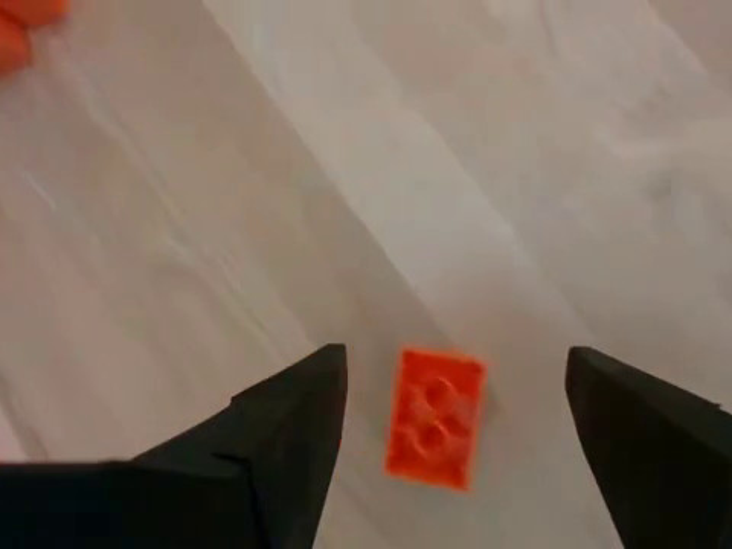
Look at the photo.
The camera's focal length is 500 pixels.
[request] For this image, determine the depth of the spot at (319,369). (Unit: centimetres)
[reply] 8.9 centimetres
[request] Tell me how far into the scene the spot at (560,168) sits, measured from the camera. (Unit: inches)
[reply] 7.2 inches
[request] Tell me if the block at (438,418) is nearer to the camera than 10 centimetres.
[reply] No
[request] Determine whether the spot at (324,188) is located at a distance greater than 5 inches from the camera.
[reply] Yes
